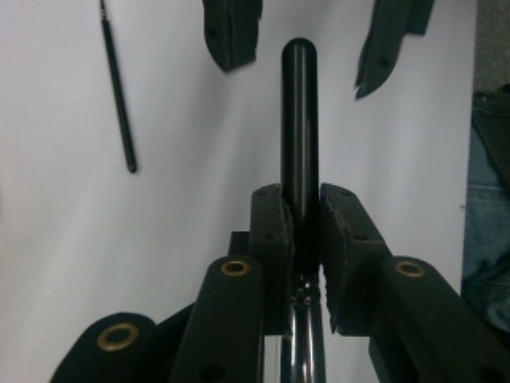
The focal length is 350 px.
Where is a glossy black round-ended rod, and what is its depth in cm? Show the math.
Position in the image: (300, 63)
Opposite edges: (299, 39), (299, 272)
Size in pixels = 272 - 39 = 233 px
True size ≈ 6.2 cm
Distance from the camera = focal length * true size / size in pixels = 350 * 6.2 / 233 = 9.3 cm
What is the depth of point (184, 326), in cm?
6.4
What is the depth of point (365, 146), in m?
0.20
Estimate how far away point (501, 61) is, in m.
0.78
